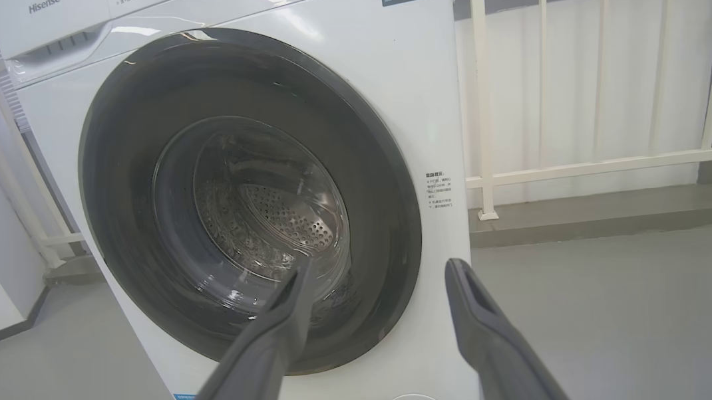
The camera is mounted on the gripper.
Which sits further from the lens, the door located at 118,175 or the white railing located at 610,161? Answer: I think the white railing.
Depth to the spot at 483,211, please. Answer: Close to 1.293 m.
If I'm looking through this camera, how far away is the spot at 637,227? Answer: I'd say 1.084 m.
Distance, the white railing located at 610,161 to the door located at 118,175? Answer: Close to 1.453 m.
